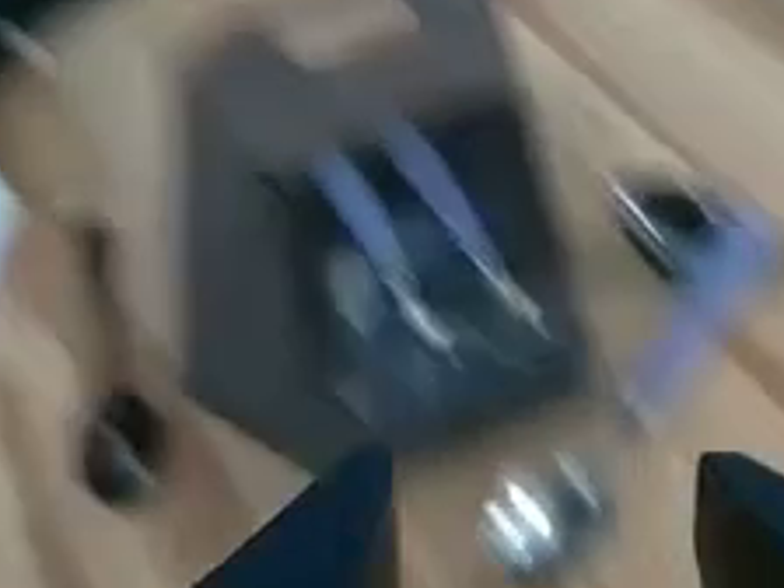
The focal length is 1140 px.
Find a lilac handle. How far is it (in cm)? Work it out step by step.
Position in the image: (733, 274)
Edge pixels: (624, 415), (768, 221)
Size in the image = √((768 - 624)² + (415 - 221)²) = 242 px
Actual size ≈ 9.5 cm
Depth = focal length × actual size / size in the image = 1140 × 9.5 / 242 = 44.8 cm
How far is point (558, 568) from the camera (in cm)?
38.8
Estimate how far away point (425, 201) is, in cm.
49.2
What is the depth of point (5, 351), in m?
0.540
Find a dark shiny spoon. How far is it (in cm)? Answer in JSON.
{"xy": [124, 432], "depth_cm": 48.6}
